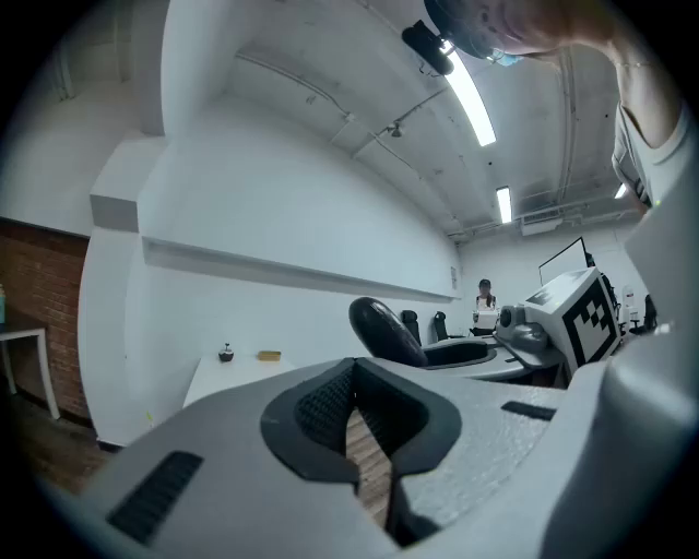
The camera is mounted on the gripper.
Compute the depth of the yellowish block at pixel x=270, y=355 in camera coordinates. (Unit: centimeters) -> The depth is 111.5 cm.
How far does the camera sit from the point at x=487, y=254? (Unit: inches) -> 150.3 in, roughly.
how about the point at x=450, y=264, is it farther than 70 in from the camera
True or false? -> true
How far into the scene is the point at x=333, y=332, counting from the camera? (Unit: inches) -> 64.0 in from the camera.
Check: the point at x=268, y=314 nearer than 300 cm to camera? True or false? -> true
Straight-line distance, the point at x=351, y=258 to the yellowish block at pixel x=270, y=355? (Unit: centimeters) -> I'd say 117.2 cm.
